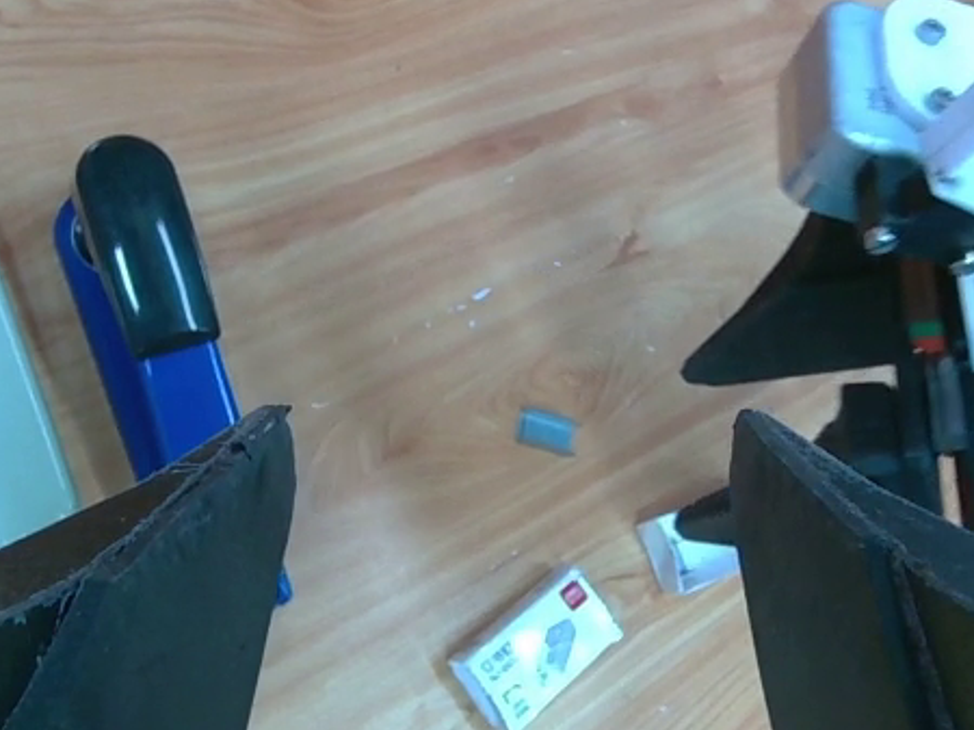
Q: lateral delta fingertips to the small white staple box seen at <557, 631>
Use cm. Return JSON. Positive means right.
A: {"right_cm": 1.5}
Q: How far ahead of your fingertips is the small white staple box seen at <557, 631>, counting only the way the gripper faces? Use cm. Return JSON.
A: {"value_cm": 3.8}
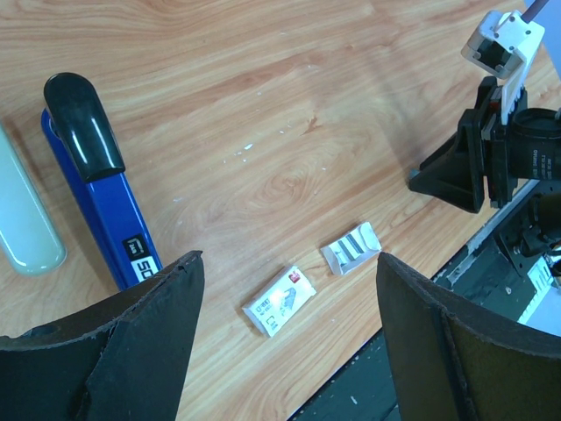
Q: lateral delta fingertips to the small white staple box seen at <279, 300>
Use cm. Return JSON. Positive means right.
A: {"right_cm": -0.9}
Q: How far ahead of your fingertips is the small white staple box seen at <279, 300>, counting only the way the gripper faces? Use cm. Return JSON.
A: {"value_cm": 5.6}
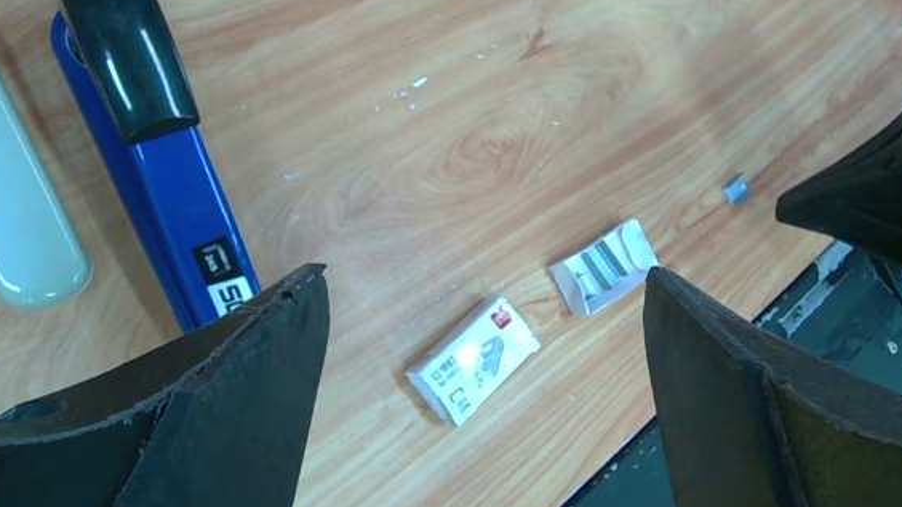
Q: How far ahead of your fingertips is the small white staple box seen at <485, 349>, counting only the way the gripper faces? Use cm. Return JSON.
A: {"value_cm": 6.0}
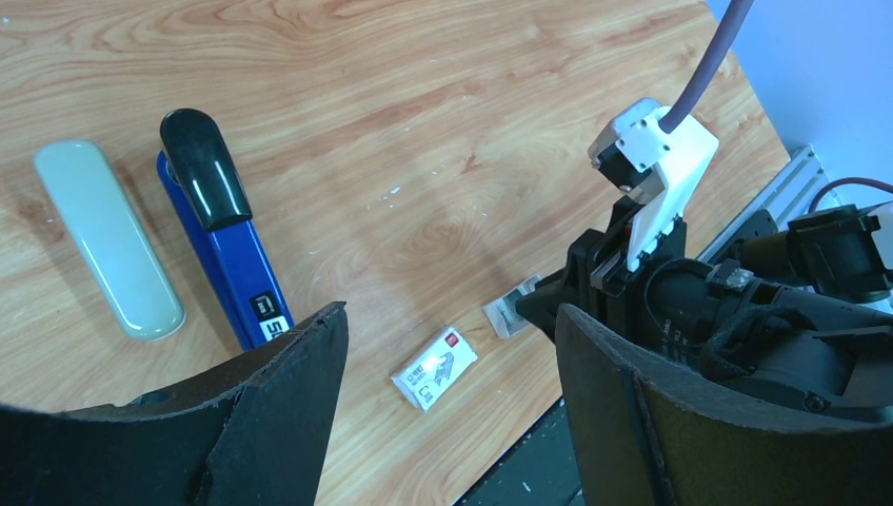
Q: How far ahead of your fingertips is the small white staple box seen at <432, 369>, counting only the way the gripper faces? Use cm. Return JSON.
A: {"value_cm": 5.5}
